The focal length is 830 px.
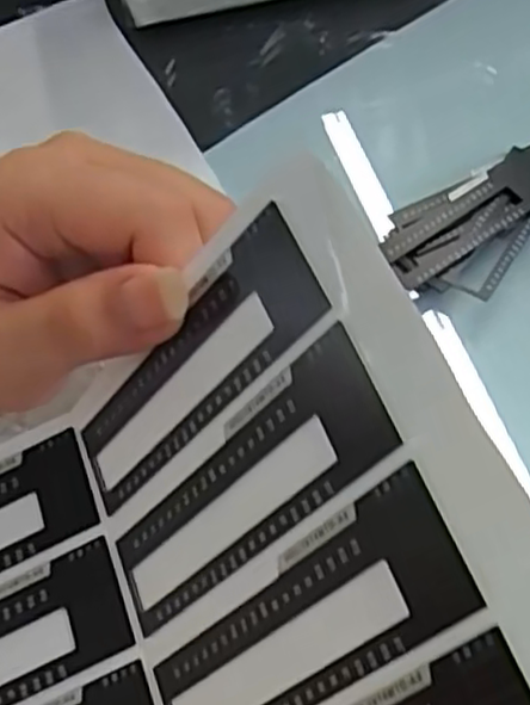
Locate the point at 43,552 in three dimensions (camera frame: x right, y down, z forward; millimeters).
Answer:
(-56, 52, 216)

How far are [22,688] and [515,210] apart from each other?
0.274m

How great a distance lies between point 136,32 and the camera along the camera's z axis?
453 mm

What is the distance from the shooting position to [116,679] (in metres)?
0.198

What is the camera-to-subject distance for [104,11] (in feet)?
1.459

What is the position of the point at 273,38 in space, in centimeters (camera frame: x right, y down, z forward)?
(0.6, -17.7, 47.3)

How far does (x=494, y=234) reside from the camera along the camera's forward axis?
0.362 m

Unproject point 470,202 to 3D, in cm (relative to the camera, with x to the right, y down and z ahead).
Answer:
(9.3, -6.8, 36.9)

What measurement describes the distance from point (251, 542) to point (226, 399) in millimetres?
32

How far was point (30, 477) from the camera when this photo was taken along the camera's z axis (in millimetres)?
227

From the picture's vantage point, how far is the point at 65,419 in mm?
228

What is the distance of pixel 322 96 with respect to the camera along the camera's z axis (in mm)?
524

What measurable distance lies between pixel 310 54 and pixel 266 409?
368 millimetres

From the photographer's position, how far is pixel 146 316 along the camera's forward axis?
7.59 inches

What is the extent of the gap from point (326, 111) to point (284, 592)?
0.427 m

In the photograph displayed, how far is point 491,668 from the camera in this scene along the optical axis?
13.5 centimetres

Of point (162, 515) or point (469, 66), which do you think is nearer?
point (162, 515)

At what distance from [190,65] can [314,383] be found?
35.4cm

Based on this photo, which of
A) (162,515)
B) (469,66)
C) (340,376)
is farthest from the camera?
(469,66)

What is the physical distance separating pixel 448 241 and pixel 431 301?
0.027m

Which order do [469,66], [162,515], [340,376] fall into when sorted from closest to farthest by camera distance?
[340,376]
[162,515]
[469,66]

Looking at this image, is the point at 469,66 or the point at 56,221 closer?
the point at 56,221
